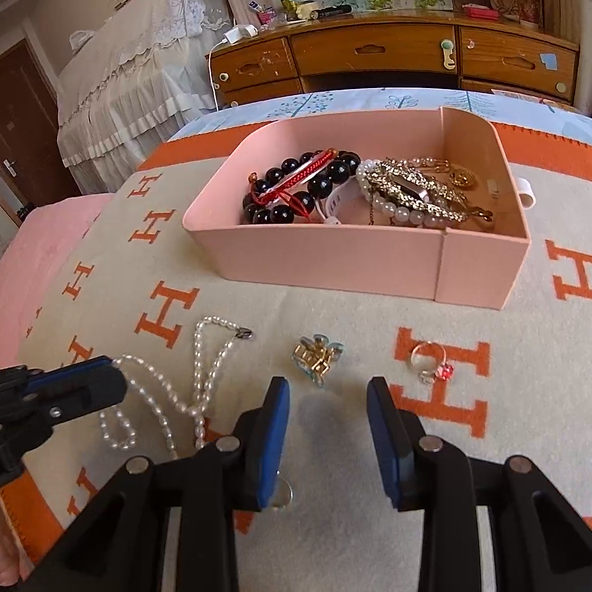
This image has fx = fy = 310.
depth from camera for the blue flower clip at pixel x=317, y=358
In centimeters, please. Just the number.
13.2
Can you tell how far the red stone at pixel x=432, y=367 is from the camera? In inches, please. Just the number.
5.2
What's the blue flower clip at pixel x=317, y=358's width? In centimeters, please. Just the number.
1.9
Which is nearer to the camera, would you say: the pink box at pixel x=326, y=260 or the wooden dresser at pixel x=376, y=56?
pink box
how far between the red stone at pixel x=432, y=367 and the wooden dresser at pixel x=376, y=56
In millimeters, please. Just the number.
907
